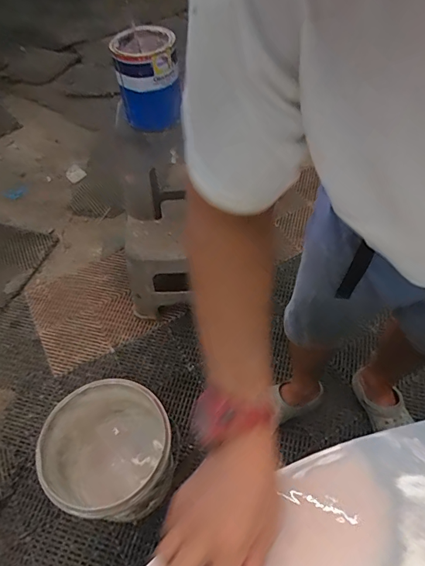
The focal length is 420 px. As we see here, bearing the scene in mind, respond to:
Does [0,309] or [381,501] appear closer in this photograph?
[381,501]

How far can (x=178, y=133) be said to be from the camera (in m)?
1.18

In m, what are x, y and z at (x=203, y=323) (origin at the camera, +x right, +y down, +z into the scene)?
(-0.009, 0.039, 0.399)

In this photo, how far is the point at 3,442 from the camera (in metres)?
1.24

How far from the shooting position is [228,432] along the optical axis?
395 mm

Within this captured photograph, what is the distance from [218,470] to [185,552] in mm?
72

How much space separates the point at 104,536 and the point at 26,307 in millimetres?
834

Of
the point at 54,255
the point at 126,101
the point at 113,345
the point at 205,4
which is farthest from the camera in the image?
the point at 54,255

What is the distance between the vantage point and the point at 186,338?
56.79 inches

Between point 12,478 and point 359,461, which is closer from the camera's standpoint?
point 359,461

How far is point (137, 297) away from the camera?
1357mm

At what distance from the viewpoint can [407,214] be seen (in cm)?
28.7

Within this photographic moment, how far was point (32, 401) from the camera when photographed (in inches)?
52.11

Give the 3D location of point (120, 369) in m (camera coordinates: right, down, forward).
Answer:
(-0.307, 0.289, 1.388)

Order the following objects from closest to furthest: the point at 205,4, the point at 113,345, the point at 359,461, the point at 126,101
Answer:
the point at 205,4, the point at 359,461, the point at 126,101, the point at 113,345

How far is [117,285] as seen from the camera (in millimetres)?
1596

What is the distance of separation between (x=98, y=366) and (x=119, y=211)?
29.52 inches

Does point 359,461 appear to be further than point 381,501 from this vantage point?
Yes

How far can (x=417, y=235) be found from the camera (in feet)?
0.98

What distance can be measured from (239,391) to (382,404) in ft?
3.12

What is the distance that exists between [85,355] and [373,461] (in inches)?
44.44

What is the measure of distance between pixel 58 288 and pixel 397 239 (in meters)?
1.48

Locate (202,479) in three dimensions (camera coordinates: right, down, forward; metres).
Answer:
(-0.010, 0.185, 0.391)
